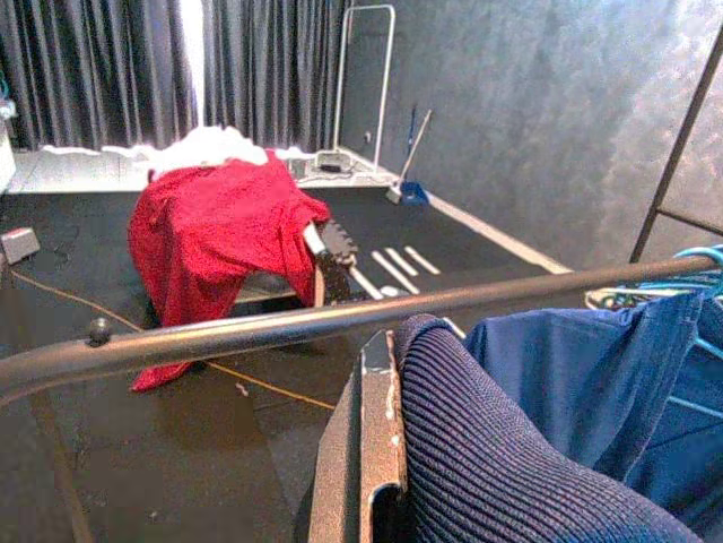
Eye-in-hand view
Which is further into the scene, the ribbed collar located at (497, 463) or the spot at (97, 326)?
The farther one is the spot at (97, 326).
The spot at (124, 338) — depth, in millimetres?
Its depth is about 231 mm.
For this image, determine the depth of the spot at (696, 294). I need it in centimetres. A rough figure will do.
About 33 cm.
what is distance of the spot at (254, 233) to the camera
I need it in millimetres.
That's 1217 mm.
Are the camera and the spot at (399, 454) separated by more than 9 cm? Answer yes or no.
no
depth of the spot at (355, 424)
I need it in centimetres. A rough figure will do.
I'd say 7 cm.
